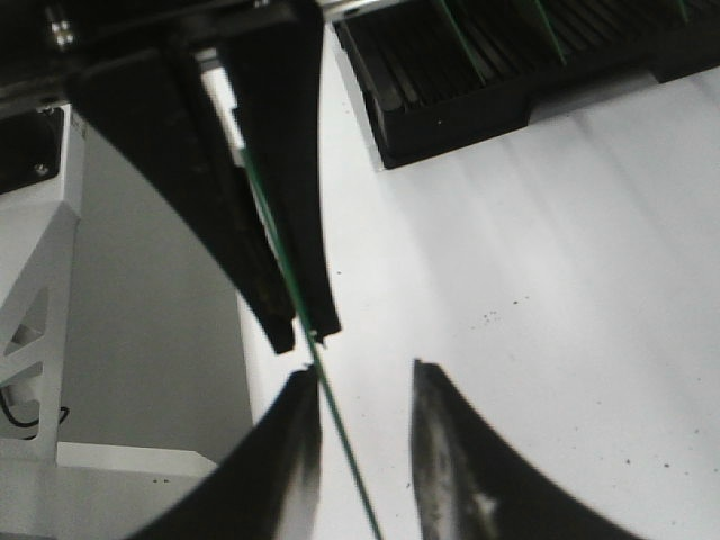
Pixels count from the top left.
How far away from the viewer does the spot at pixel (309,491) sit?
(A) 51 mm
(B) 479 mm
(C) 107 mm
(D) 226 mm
C
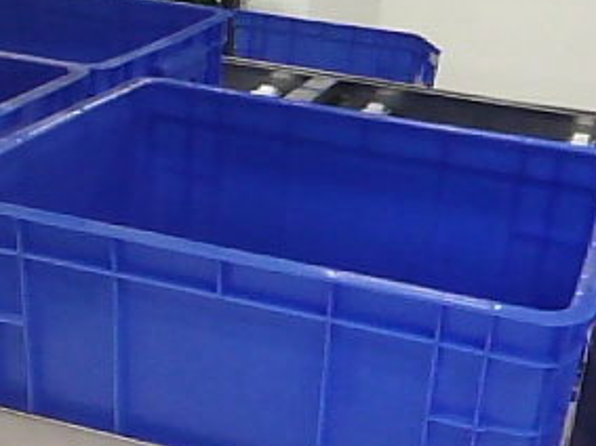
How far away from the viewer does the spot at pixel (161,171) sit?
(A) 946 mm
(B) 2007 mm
A
